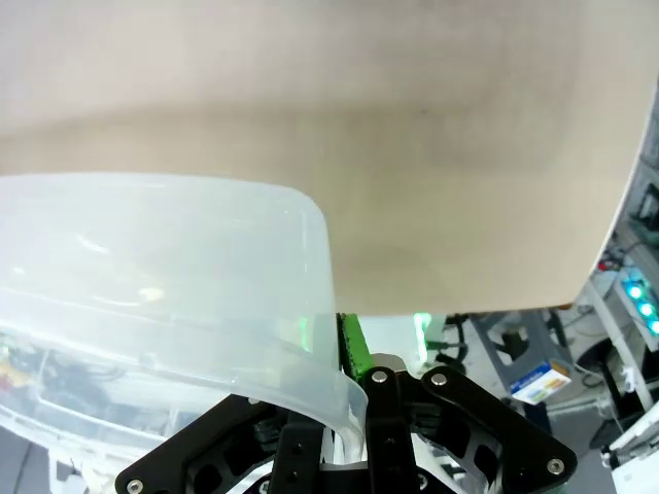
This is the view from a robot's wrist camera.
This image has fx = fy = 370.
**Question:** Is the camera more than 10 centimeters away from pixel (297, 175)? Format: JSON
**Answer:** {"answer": true}

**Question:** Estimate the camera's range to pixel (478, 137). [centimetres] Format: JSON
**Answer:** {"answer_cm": 21.3}

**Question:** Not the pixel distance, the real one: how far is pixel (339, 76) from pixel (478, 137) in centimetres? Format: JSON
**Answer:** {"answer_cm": 9.3}

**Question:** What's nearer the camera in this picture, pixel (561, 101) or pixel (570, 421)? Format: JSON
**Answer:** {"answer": "pixel (561, 101)"}

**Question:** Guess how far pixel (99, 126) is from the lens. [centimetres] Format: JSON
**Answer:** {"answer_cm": 20.4}

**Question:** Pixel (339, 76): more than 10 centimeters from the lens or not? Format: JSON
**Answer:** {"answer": true}

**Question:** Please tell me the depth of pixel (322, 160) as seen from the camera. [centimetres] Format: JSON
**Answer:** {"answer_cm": 22.6}

